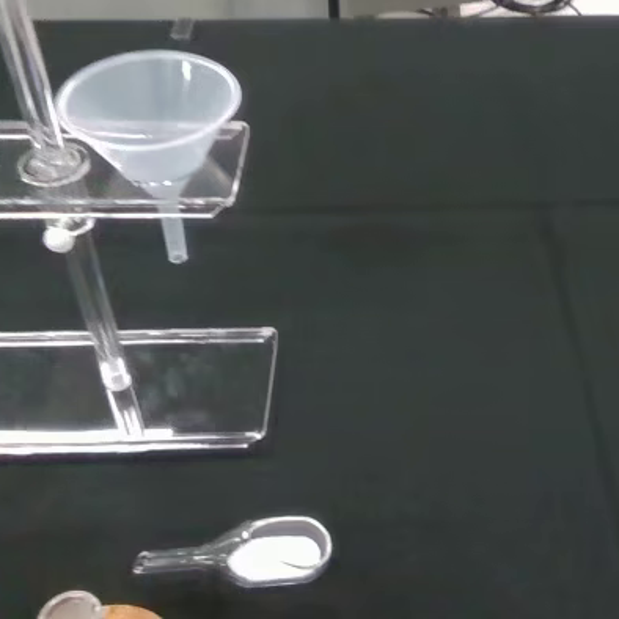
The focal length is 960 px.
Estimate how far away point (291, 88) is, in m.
0.920
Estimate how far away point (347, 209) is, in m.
0.780
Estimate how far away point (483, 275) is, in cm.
72.2
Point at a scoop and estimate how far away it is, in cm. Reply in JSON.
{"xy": [269, 552], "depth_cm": 52.9}
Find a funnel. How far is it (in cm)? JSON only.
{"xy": [151, 109], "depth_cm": 51.7}
